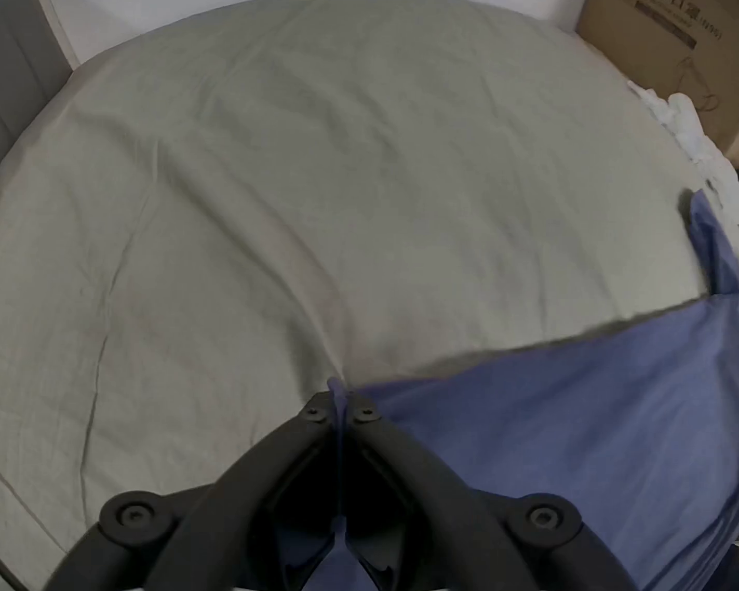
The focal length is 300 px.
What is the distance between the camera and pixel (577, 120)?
Pixel (577, 120) sits 24 cm from the camera.
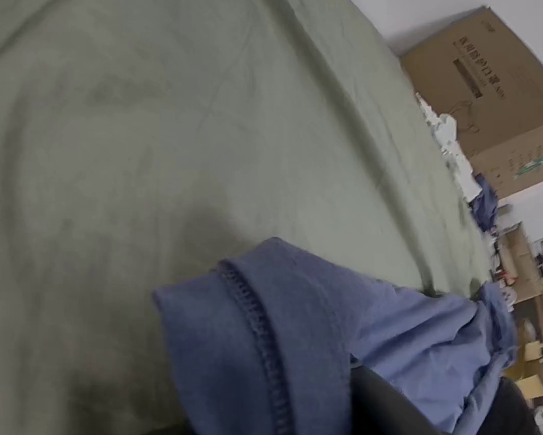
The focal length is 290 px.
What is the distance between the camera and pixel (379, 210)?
Pixel (379, 210) sits 22 cm from the camera.
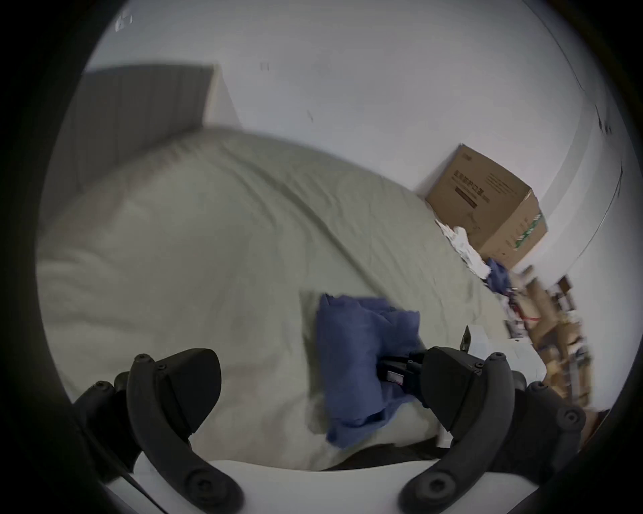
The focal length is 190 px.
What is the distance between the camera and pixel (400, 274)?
Pixel (400, 274) sits 42 cm from the camera.
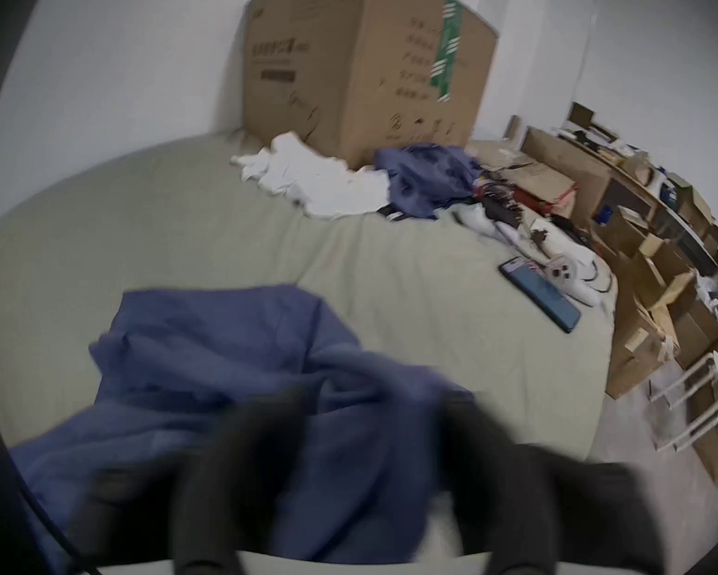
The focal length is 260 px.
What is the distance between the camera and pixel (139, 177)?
Pixel (139, 177) sits 45 cm from the camera.
